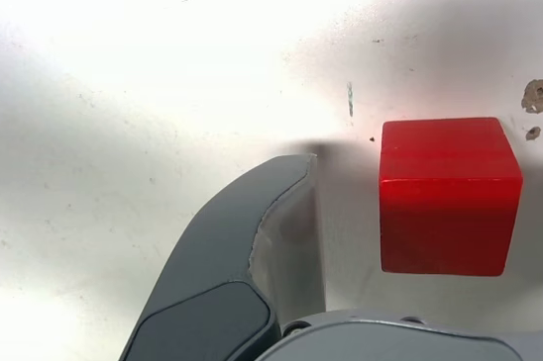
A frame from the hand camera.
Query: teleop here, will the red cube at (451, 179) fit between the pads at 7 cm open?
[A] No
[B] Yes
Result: [B]
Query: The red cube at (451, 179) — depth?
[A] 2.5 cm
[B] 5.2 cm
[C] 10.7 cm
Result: [C]
